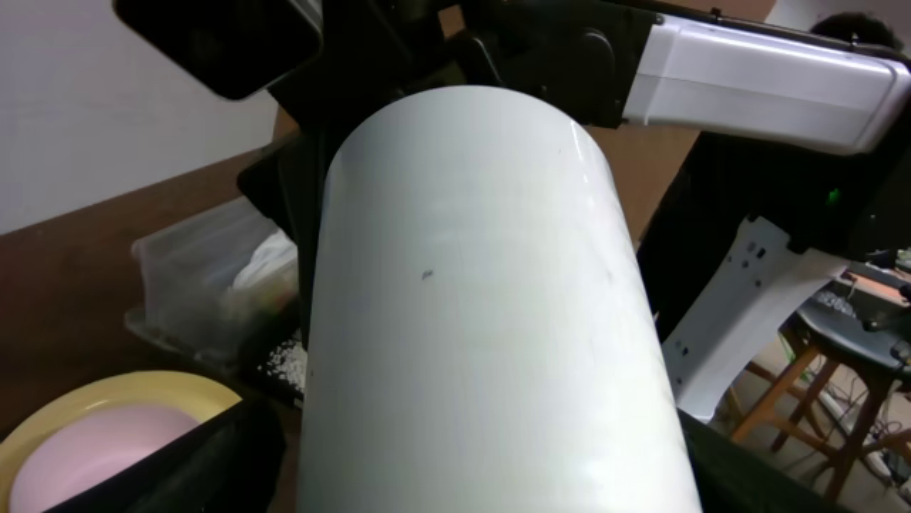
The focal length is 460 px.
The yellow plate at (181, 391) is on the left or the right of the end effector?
left
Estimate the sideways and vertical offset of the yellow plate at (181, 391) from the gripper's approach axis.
left: 267 mm / down: 237 mm
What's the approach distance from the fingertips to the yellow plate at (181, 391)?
roughly 268 mm
